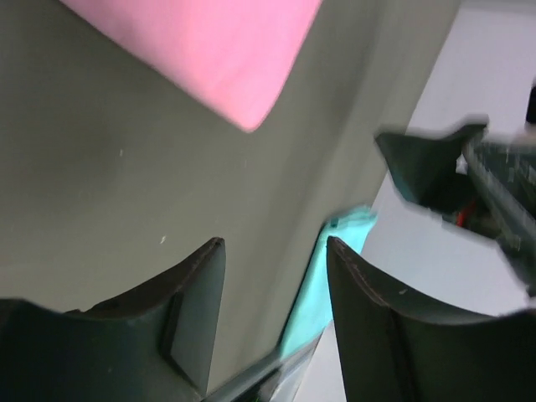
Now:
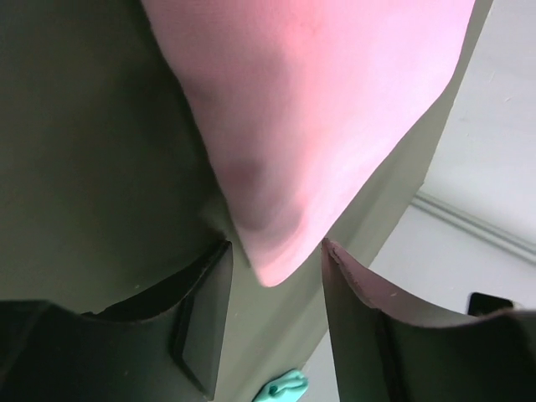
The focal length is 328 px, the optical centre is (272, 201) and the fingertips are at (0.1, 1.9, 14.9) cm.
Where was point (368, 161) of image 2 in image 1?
out of view
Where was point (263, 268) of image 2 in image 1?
[236, 113]
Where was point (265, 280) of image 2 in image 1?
[245, 123]
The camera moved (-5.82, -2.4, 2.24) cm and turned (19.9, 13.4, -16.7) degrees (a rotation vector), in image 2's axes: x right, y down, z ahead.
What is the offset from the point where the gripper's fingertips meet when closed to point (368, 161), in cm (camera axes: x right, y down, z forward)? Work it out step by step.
Match in image 1: out of view, so can't triangulate
Estimated depth ≈ 19.7 cm
Right of the camera = (x - centre x) · depth / focal length = (368 - 272) · 19.7 / 328 = 5.8 cm
Down from the camera = (y - centre y) · depth / focal length = (161 - 201) · 19.7 / 328 = -2.4 cm
From the fingertips = (right, down, depth) - fingertips = (5.8, -2.4, 19.7) - (0.1, 1.9, 14.9) = (5.7, -4.3, 4.8) cm
Between the fingers? no
